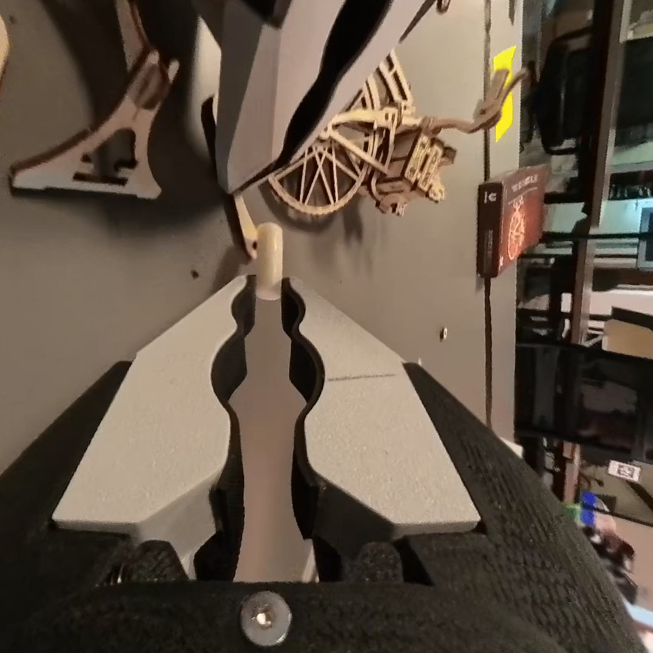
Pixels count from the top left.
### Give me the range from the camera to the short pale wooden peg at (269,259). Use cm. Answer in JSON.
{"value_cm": 14.8}

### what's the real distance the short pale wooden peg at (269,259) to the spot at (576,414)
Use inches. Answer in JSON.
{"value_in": 88.6}

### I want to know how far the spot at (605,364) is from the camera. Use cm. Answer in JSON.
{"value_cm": 193.7}

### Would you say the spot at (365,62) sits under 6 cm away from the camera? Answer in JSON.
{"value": false}

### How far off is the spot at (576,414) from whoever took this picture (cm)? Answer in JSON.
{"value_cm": 207.2}

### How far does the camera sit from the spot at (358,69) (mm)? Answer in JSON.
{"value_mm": 126}

